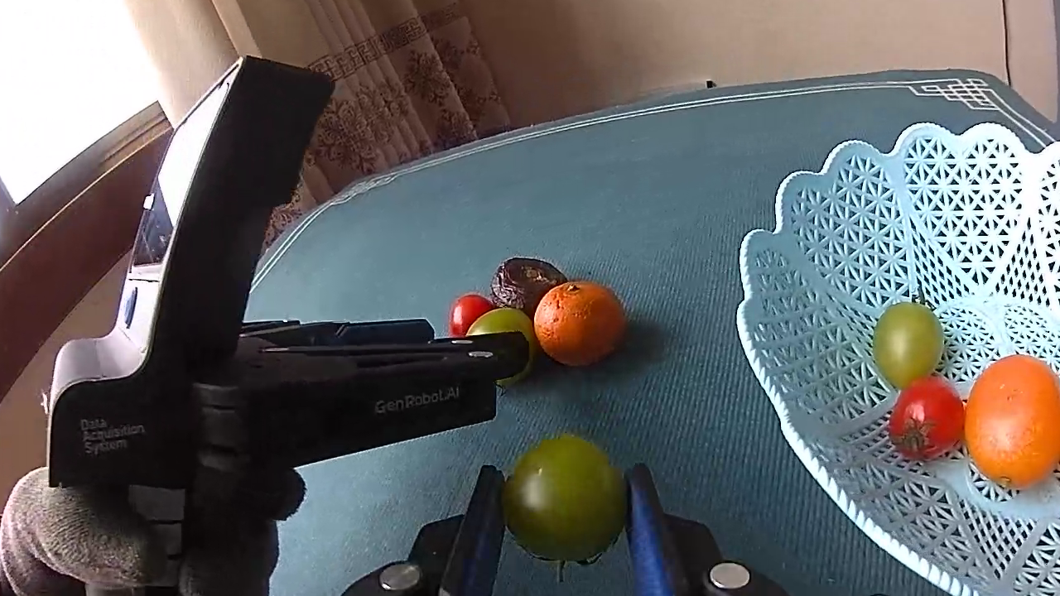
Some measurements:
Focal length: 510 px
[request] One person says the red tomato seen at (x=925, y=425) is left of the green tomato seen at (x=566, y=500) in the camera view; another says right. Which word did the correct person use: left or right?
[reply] right
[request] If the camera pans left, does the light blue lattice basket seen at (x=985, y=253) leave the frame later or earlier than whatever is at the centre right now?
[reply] earlier
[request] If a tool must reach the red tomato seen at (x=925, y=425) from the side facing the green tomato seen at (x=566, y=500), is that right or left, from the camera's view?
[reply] left
